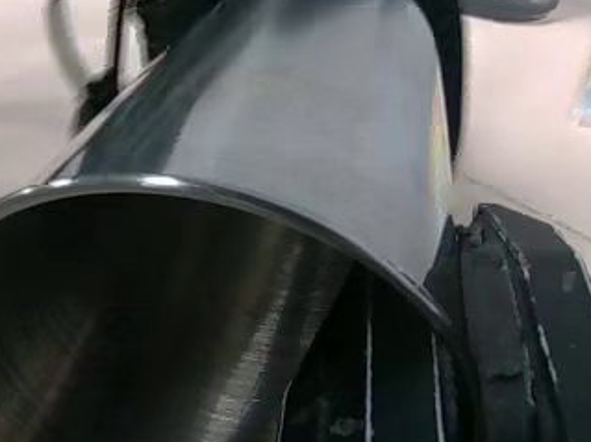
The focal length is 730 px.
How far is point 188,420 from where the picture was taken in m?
0.10

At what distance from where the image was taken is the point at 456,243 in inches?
3.09

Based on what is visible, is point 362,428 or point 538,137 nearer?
point 362,428

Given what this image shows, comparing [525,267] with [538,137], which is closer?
[525,267]

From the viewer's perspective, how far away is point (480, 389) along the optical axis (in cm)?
6.3

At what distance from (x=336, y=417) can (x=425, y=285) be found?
14 millimetres

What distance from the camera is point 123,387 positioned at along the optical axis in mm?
101

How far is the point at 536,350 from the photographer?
64mm

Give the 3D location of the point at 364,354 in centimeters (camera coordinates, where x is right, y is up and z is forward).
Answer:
(0.6, -1.2, 6.5)

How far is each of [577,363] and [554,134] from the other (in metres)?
0.27

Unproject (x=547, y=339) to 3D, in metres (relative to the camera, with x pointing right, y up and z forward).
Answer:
(0.022, -0.011, 0.064)

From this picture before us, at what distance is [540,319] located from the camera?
66 millimetres

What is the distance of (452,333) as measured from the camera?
0.07m

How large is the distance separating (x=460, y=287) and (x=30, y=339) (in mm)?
50

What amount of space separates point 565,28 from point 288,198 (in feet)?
1.40

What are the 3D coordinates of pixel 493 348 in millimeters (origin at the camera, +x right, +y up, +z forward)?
(18, -11, 65)

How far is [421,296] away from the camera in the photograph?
0.214ft

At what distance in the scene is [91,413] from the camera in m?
0.10
